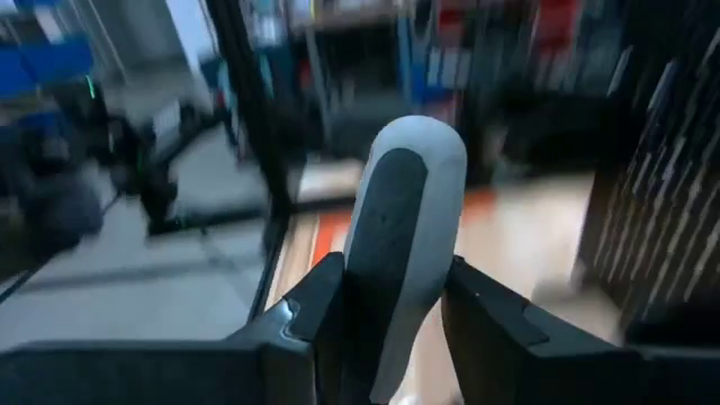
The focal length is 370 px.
what depth is point (x=259, y=17) at
Use m.

about 2.1 m

What's the depth to point (x=186, y=266)? Use m.

about 1.9 m

Can you tell how far point (x=423, y=336) is from the camera? Use m.

about 0.4 m

Which one is closer to the lens, point (x=111, y=217) or point (x=172, y=41), in this image?

point (x=111, y=217)

what is distance of point (x=393, y=285) to the camera
Use m.

about 0.1 m

From the camera, how far is point (x=522, y=261)? Use m.

about 0.5 m

Please determine how far apart point (x=522, y=261) and point (x=111, y=217) are. Use m.

about 2.8 m

